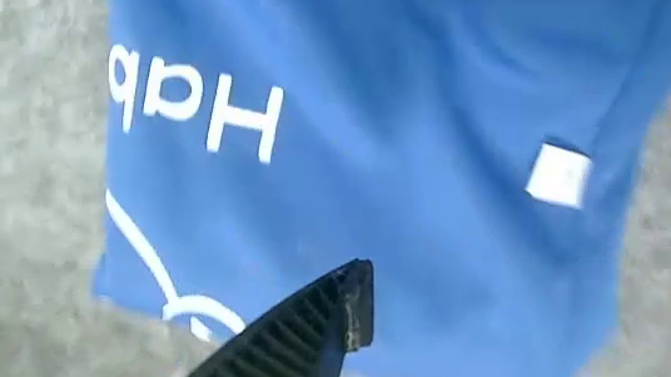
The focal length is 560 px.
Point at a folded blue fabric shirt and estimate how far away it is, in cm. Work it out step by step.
Position in the image: (414, 99)
Opposite edges: (107, 134), (639, 151)
Apparent size = sqrt((639 - 107)^2 + (151 - 134)^2) = 532 px
True size: about 16.5 cm
Distance from the camera = focal length * true size / apparent size = 560 * 16.5 / 532 = 17.4 cm
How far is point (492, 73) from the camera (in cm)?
16.5
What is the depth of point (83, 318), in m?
0.206
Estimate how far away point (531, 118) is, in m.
0.170
